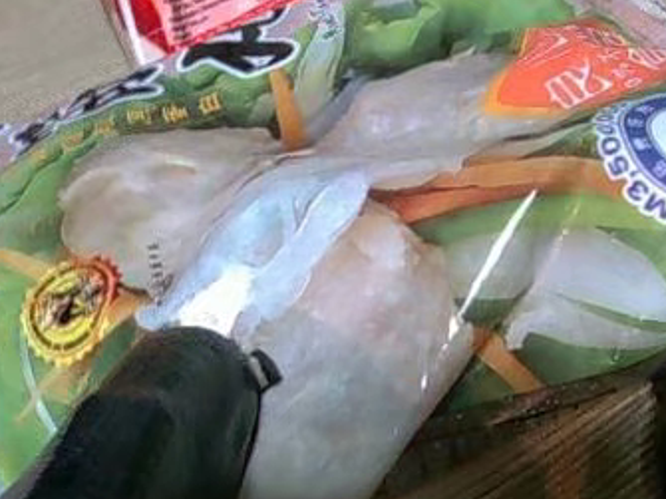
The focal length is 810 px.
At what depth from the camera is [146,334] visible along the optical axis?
10.2 cm

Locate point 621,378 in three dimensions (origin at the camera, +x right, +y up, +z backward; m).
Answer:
(0.035, -0.016, -0.095)

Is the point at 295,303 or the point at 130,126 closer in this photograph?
the point at 295,303

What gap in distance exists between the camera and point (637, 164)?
0.10 metres

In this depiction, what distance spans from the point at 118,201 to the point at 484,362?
6.5 centimetres

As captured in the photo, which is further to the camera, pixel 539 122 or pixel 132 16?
pixel 132 16

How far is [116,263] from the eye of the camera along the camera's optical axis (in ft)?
0.38

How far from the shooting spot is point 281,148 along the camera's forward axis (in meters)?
0.13

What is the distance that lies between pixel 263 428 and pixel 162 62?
9.3cm

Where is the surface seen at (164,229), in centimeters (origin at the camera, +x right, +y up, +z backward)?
(-2.5, 0.3, -11.9)

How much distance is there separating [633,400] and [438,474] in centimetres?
2.7

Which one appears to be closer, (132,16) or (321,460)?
(321,460)

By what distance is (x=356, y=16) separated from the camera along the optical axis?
0.495 feet

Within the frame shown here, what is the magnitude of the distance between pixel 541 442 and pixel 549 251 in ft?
0.08

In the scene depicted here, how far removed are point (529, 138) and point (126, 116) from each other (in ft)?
0.25

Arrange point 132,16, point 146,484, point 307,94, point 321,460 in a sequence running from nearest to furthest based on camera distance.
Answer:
point 146,484 → point 321,460 → point 307,94 → point 132,16

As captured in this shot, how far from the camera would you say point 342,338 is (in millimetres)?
93

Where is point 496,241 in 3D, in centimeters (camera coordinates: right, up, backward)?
(2.0, 0.1, -9.7)

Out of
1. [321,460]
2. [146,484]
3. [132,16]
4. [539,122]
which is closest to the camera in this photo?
[146,484]

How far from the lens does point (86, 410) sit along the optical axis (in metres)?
0.08

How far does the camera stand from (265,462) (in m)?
0.09

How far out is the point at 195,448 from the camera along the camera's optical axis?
0.264ft

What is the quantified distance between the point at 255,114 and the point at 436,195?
0.05m
